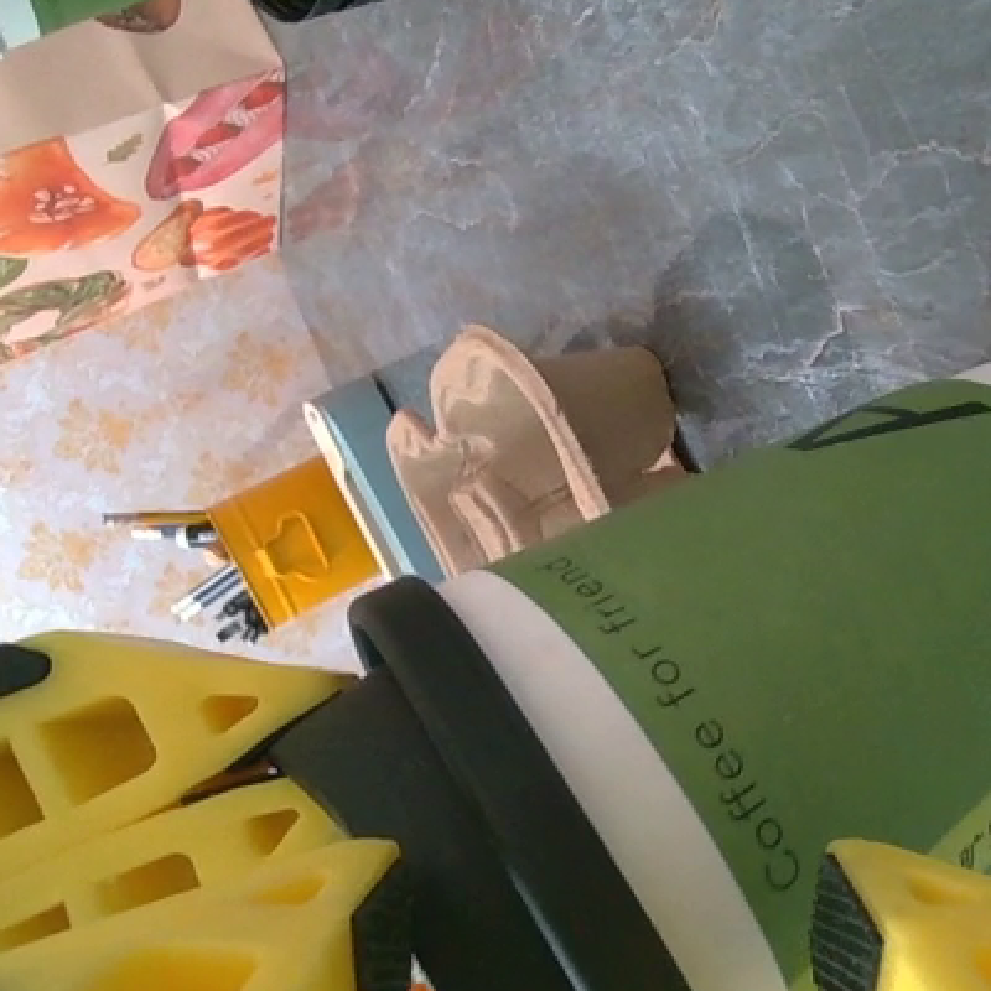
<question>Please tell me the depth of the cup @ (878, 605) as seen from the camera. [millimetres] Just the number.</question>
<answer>116</answer>
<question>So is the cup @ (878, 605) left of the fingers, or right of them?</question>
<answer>right</answer>
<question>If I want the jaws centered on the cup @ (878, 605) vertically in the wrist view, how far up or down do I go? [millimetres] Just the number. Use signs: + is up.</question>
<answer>13</answer>
